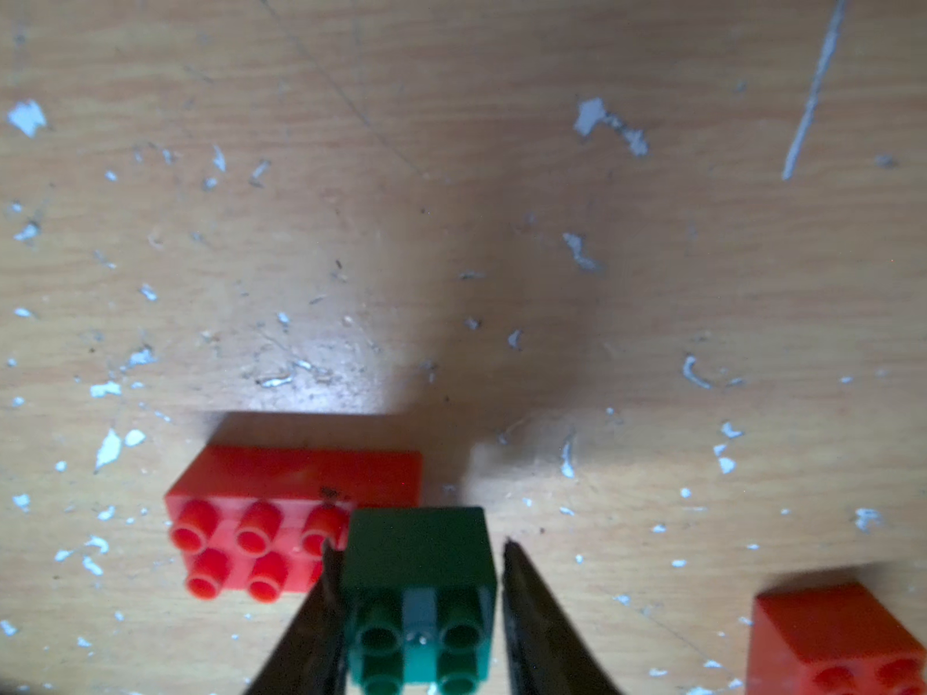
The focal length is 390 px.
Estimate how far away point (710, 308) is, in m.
0.090
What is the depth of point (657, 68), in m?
0.074
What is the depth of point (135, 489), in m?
0.120
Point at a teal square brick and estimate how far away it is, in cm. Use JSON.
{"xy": [419, 568], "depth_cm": 7.6}
